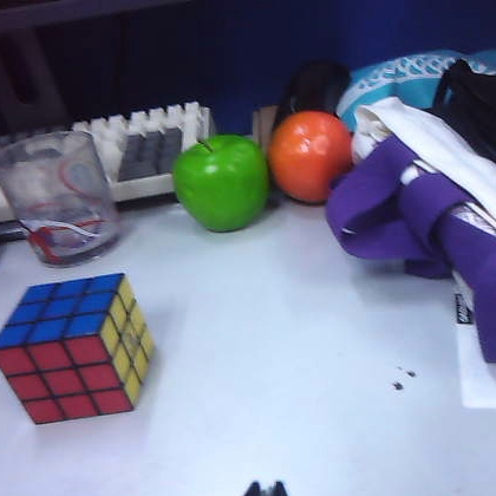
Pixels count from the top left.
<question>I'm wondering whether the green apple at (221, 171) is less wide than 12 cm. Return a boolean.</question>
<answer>True</answer>
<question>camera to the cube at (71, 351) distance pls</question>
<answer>Its depth is about 27.3 cm.</answer>
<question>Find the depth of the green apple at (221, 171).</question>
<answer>42.3 cm.</answer>
